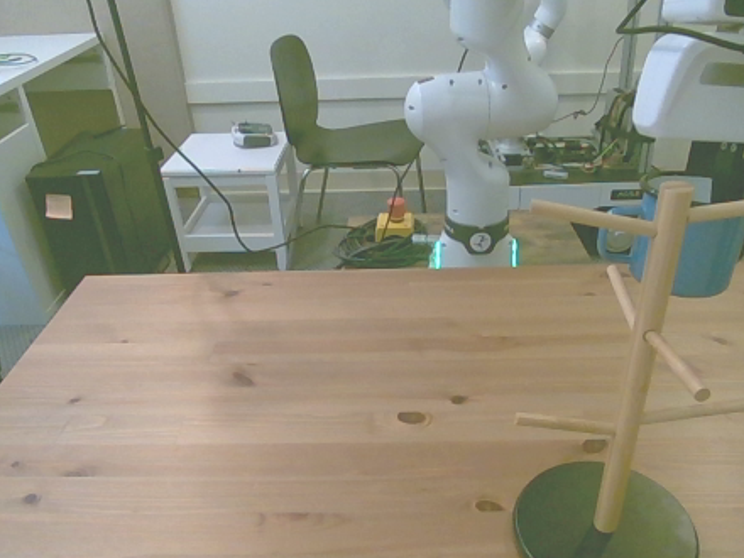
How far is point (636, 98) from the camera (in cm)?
50.2
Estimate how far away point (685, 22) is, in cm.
48.2
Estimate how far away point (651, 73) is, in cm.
48.4
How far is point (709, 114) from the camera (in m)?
0.48
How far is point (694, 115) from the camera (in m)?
0.48
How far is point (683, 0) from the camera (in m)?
0.47
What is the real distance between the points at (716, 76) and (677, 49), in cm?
3.9
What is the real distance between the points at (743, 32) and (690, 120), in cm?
6.3
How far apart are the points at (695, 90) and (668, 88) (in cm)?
2.3
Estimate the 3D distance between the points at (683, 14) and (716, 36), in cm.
3.0
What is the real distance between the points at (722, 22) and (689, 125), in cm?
6.9
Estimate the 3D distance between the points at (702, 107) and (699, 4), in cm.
6.9
